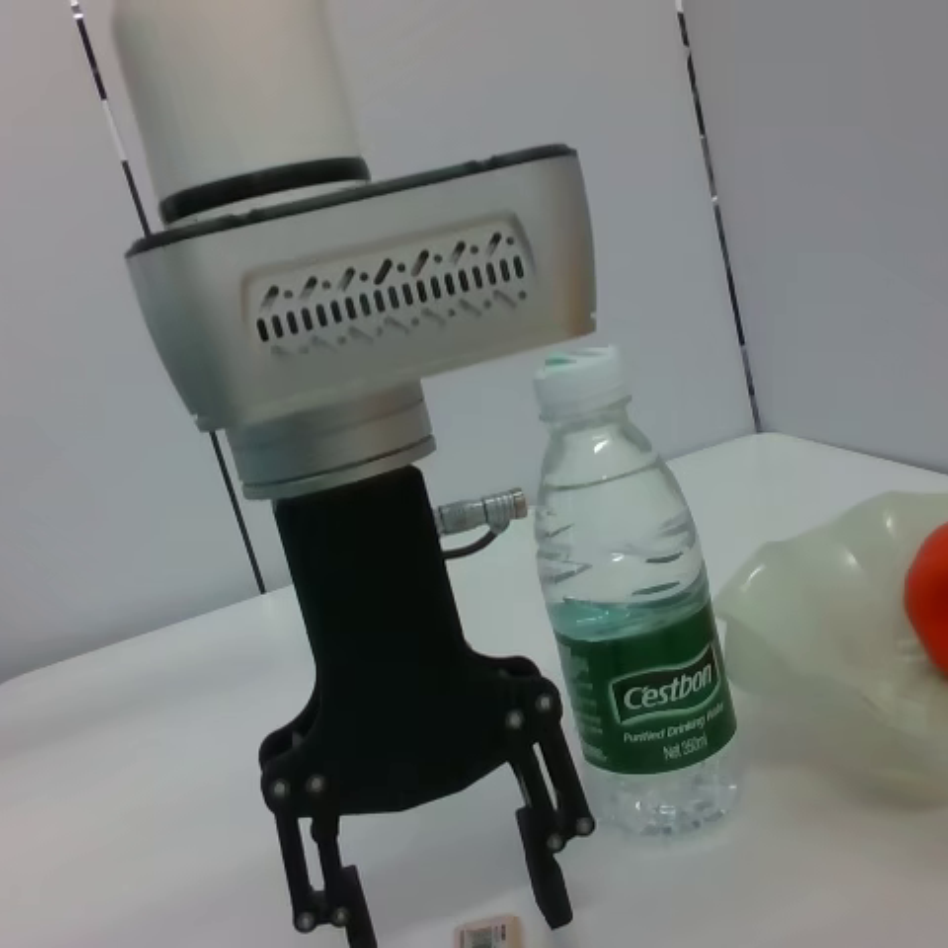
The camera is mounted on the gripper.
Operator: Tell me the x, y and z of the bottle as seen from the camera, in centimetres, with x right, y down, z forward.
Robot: (4.9, 4.1, 41.7)
